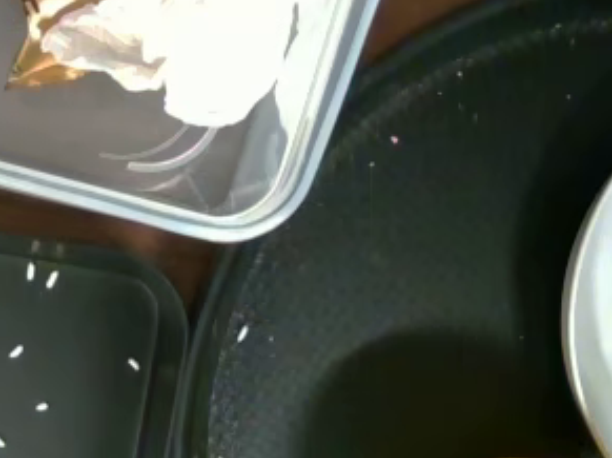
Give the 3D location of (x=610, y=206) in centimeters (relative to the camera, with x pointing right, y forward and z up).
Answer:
(11.4, 27.7, 0.8)

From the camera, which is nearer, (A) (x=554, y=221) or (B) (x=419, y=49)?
(B) (x=419, y=49)

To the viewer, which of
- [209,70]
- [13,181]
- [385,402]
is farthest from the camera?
[385,402]

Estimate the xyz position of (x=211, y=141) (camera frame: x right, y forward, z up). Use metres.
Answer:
(-0.035, 0.246, 0.031)

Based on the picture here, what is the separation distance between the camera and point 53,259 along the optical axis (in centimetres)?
24.0

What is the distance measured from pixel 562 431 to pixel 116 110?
21.1cm

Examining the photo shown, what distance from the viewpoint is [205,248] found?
253mm

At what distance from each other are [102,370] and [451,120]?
160 mm

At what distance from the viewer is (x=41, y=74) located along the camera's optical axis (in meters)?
0.218

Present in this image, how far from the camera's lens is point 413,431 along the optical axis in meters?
0.266

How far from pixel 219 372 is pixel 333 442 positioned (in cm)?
5.2

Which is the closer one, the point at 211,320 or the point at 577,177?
the point at 211,320

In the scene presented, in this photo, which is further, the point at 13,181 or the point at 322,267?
the point at 322,267

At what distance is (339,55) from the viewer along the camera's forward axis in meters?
0.155

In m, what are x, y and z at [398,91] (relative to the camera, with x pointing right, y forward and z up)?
(0.033, 0.262, 0.050)

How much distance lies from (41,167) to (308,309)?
11.1 cm

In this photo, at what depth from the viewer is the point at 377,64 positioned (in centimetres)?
25.2

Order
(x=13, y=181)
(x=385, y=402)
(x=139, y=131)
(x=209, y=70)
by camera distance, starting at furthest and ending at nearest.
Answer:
(x=385, y=402) → (x=139, y=131) → (x=209, y=70) → (x=13, y=181)

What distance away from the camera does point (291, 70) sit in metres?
0.189

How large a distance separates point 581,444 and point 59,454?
20.3 centimetres

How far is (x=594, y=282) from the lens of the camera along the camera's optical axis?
0.906 feet

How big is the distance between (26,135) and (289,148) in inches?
4.97

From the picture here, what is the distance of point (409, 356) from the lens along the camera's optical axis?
26.6 cm
